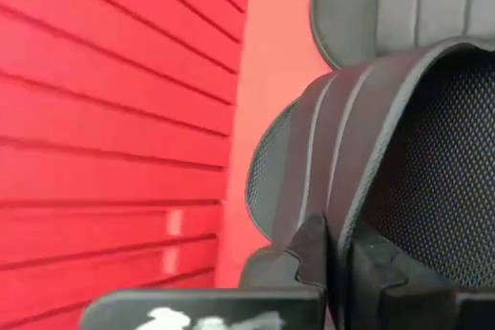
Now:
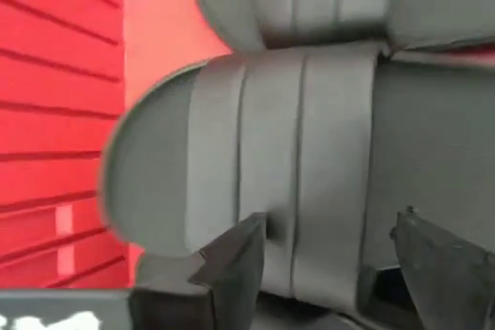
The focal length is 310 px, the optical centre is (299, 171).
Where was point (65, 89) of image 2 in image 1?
[191, 105]
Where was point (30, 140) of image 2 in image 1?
[161, 147]
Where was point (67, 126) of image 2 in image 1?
[188, 138]
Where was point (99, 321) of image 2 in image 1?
on the gripper
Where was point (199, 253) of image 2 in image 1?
on the gripper
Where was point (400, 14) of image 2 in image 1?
out of view
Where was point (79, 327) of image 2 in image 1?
on the gripper
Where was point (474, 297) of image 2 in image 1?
on the gripper
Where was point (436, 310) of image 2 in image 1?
on the gripper
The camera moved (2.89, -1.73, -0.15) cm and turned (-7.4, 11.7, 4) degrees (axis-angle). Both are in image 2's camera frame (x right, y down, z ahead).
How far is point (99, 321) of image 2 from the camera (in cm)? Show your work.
Same point in image 1: it moves with the camera, so can't triangulate
Estimated depth: about 3.5 cm
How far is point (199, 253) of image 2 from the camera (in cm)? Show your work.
Same point in image 1: it moves with the camera, so can't triangulate
Estimated depth: about 7.2 cm
